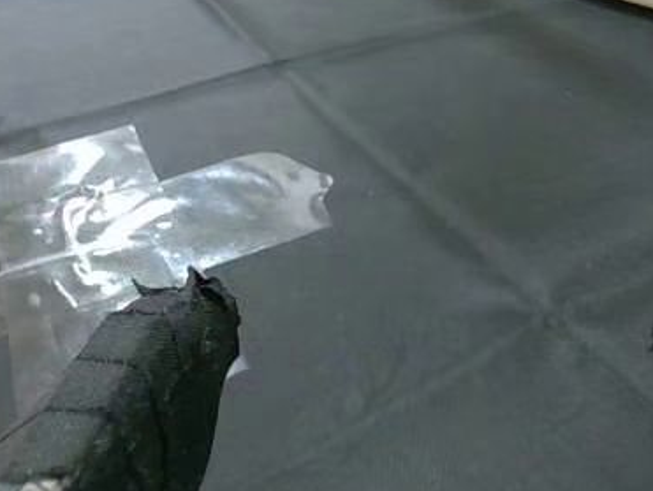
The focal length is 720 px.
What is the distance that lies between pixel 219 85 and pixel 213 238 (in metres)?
0.11

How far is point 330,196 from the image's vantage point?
0.25m

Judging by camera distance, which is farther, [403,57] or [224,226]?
[403,57]

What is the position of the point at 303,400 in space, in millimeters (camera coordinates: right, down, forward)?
(-5, 37, 177)

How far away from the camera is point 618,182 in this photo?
9.37 inches

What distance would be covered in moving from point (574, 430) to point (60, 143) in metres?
0.22

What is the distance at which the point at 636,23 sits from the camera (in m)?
0.35

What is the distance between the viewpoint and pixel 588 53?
0.32 metres

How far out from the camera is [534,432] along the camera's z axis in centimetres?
16.3

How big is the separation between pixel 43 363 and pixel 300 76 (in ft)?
0.57

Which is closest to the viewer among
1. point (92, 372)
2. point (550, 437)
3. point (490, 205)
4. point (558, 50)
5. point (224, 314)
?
point (92, 372)

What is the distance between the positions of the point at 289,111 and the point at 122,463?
0.23m

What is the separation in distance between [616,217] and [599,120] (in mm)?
67

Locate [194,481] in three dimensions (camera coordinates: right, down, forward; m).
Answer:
(-0.016, 0.029, 0.092)

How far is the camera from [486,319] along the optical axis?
0.633 ft

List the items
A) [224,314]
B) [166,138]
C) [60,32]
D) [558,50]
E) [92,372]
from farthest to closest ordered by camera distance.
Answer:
[60,32] > [558,50] > [166,138] > [224,314] > [92,372]

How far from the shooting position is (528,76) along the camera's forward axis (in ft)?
1.01

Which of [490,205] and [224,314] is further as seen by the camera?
[490,205]

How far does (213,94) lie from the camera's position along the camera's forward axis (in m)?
0.31

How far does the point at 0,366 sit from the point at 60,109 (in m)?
0.14

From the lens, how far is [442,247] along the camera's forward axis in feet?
0.72

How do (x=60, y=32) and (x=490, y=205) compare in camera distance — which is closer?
(x=490, y=205)

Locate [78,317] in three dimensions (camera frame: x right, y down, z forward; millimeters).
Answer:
(-68, 20, 211)
